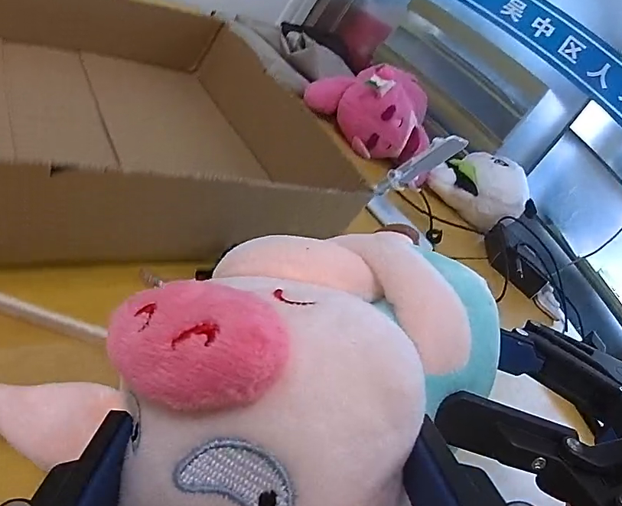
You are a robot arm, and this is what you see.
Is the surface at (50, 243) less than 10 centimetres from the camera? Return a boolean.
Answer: false
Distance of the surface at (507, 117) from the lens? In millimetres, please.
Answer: approx. 887 millimetres
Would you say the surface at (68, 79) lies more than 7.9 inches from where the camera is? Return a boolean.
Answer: true
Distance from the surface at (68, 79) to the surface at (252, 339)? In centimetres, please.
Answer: approx. 43.4 centimetres
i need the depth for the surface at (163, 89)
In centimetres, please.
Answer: approx. 50.4 centimetres
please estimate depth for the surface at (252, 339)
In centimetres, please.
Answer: approx. 9.7 centimetres
